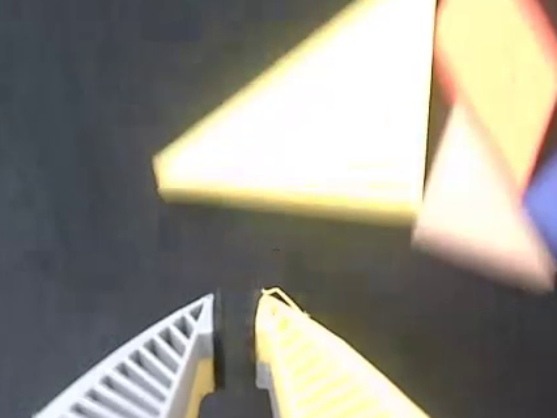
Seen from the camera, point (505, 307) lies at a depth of 14.7 cm.
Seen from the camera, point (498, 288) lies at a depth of 14.8 cm.
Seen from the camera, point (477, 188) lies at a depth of 14.8 cm.
